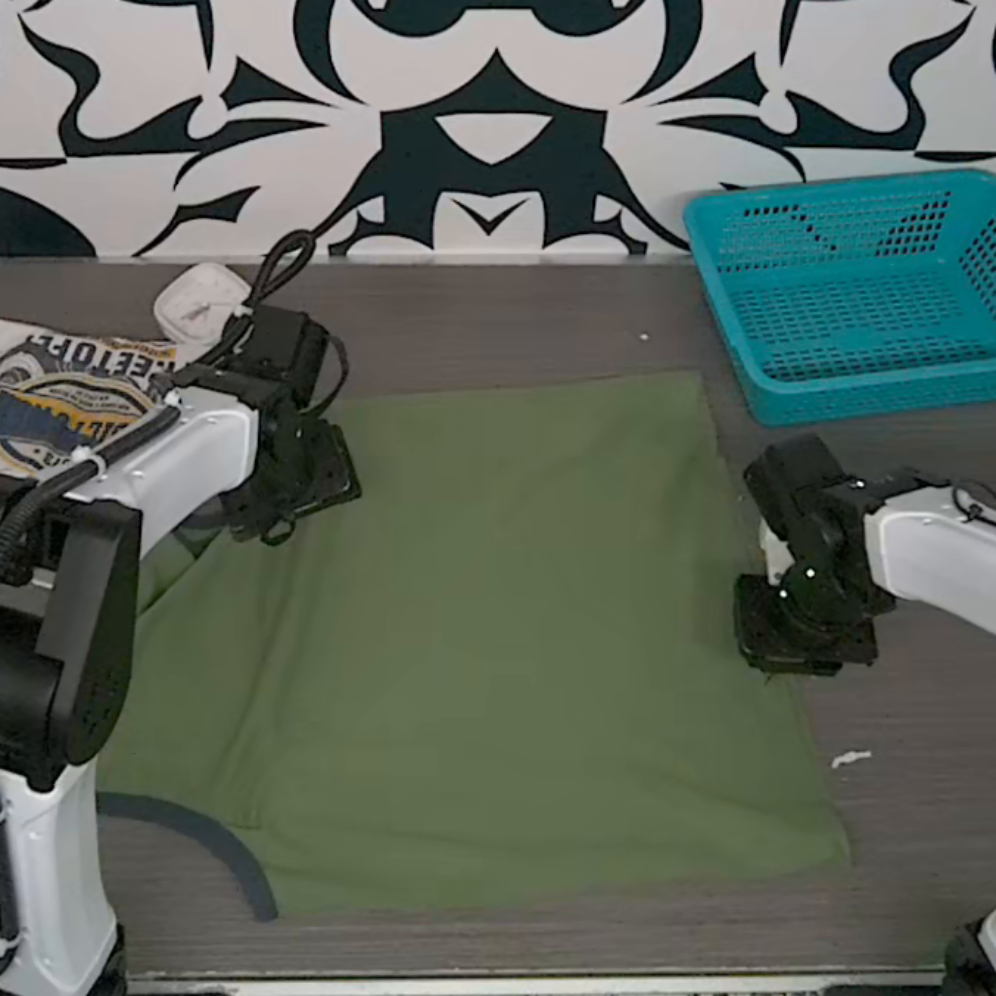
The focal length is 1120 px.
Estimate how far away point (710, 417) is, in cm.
108.9
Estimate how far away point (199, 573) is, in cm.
96.5
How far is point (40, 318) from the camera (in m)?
1.144
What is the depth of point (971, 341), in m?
1.164
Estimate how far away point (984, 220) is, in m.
1.181
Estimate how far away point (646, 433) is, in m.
1.074
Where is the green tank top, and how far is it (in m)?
(531, 651), 0.945 m
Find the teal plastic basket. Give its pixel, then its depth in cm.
(923, 289), 121.7 cm
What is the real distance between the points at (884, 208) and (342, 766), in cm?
79.1
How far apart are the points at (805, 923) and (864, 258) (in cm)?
69.5
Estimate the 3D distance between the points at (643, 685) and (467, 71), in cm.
60.1
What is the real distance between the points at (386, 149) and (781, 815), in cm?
73.4
